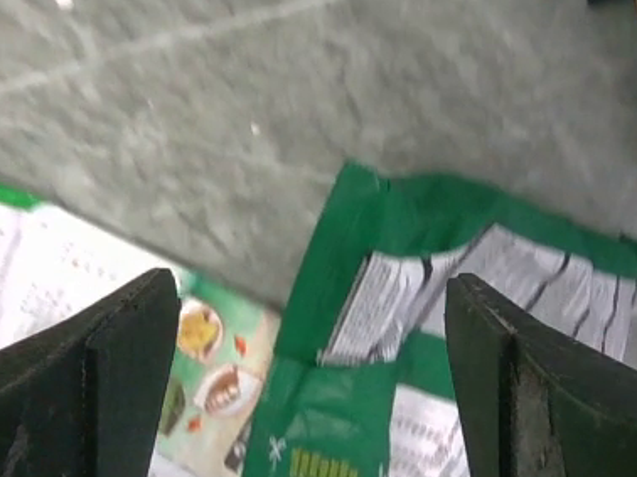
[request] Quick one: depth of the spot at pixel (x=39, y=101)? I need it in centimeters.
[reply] About 28.2 centimeters.
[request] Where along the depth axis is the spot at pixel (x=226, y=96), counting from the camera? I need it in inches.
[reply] About 11.8 inches.
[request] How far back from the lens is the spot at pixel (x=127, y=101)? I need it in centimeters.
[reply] About 29.0 centimeters.
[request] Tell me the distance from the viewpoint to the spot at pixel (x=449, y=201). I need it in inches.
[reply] About 10.2 inches.
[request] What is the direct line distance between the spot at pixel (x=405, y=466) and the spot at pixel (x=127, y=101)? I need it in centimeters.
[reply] About 21.6 centimeters.
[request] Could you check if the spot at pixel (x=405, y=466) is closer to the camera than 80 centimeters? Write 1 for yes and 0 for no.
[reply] 1
